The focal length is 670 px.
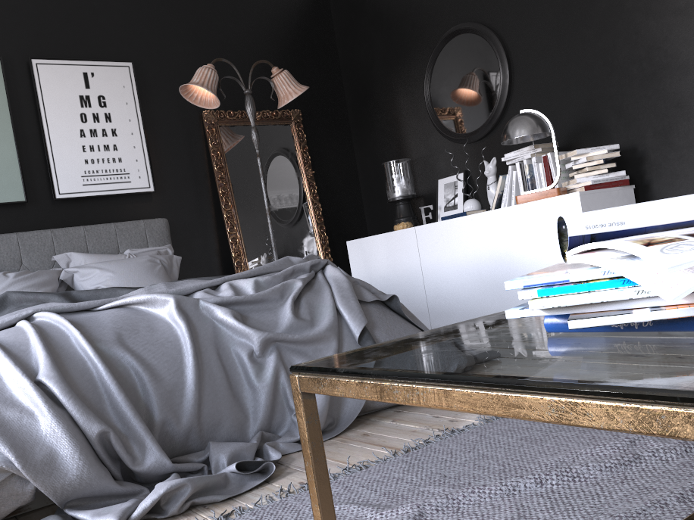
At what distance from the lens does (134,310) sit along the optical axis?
2803mm

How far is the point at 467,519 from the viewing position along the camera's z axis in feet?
5.49

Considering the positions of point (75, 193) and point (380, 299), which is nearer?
point (380, 299)

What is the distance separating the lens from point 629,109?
4.32m

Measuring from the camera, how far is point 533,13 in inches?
190

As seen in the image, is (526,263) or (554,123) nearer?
(526,263)

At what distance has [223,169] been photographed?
19.0ft

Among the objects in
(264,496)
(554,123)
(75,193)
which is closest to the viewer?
(264,496)

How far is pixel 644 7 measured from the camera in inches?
164

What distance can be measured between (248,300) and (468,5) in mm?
3477

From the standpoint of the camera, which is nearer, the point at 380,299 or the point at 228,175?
the point at 380,299

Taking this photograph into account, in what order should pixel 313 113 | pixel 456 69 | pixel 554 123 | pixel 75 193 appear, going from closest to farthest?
pixel 554 123 → pixel 75 193 → pixel 456 69 → pixel 313 113

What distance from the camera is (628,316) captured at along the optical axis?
64 cm

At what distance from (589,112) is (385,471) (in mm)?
3286

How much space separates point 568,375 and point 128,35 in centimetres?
567

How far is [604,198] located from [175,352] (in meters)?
2.75

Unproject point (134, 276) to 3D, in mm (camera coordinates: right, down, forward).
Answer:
(-1456, 115, 4585)

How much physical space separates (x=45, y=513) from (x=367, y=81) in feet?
16.4

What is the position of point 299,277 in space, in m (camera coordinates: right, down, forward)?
(-0.23, 0.08, 3.20)

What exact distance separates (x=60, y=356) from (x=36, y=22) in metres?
3.68

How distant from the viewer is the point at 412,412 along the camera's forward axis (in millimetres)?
2921

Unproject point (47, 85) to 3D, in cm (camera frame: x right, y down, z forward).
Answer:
(-225, -131, 508)

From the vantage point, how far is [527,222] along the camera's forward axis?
4266 millimetres
